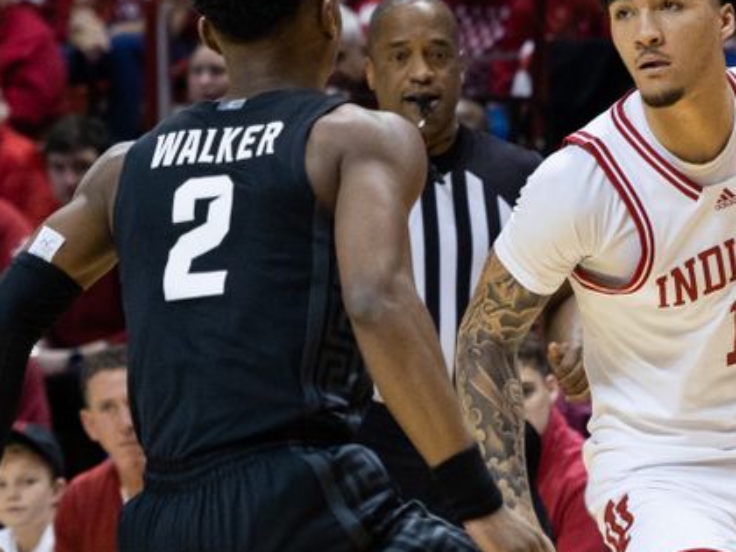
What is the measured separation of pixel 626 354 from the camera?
35.7ft

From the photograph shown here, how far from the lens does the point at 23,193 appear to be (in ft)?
74.1

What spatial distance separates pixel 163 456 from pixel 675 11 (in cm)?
212

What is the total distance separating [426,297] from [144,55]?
1155 cm

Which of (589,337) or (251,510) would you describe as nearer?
(251,510)

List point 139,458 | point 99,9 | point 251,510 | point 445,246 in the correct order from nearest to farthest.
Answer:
point 251,510, point 445,246, point 139,458, point 99,9

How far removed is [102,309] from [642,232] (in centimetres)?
1027

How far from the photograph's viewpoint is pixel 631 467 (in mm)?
10687

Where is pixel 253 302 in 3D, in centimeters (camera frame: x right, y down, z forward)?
(-23, 5, 907)

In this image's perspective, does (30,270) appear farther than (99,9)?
No

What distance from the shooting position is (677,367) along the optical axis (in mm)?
10733

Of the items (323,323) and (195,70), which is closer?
(323,323)

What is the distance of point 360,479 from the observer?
912 centimetres

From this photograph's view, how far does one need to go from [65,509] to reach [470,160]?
339 cm

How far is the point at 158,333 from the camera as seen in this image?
924cm

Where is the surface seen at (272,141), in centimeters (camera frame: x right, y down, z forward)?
(-19, -27, 919)

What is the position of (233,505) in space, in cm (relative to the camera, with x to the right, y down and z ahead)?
(-26, 45, 899)

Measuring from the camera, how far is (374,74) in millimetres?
13352

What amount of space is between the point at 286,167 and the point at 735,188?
186 centimetres

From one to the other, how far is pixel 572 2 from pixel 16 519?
6.67 meters

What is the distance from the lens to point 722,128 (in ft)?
35.3

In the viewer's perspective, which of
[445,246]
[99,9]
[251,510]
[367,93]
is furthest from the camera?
[99,9]

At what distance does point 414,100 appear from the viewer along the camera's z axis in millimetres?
13122
